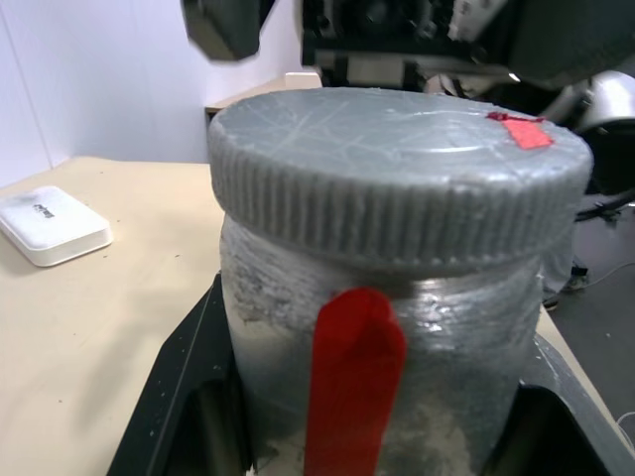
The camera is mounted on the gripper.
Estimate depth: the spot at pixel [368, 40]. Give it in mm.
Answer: The depth is 127 millimeters.
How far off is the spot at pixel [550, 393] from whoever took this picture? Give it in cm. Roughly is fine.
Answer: 6 centimeters from the camera.
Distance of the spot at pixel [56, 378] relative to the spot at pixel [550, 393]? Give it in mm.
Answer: 294 millimeters or so.
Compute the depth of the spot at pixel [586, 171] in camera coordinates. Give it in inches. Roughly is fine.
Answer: Close to 2 inches.
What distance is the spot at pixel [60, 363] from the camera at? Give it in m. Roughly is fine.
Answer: Roughly 0.27 meters from the viewpoint.
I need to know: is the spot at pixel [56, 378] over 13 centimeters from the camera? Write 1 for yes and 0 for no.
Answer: 1
